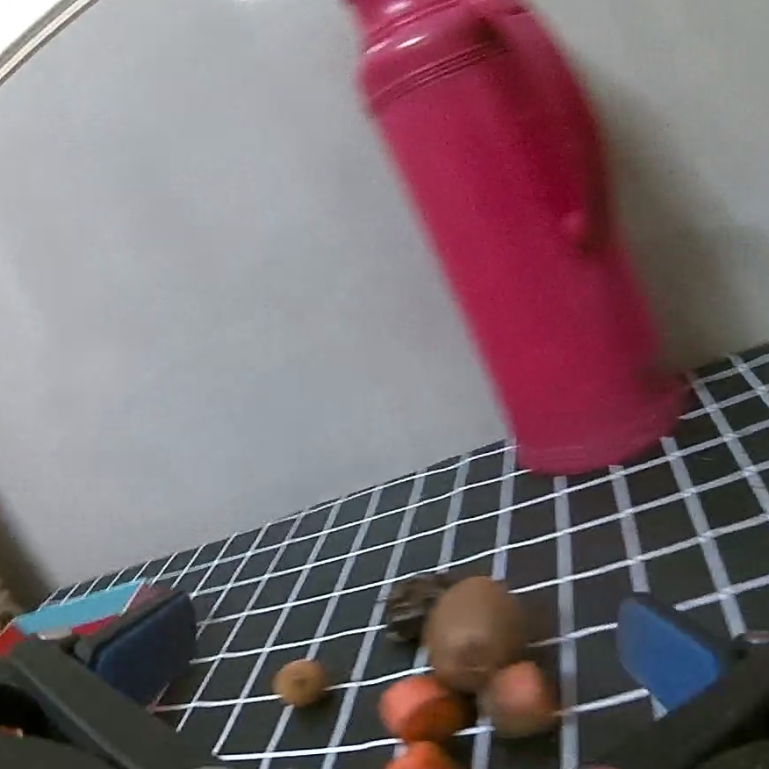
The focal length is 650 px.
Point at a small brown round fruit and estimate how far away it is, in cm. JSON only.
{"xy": [474, 633], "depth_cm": 27.0}
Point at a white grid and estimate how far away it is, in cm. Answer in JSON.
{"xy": [698, 521], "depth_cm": 32.7}
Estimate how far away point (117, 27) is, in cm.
47.1
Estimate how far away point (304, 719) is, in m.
0.324
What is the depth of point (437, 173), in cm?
37.9
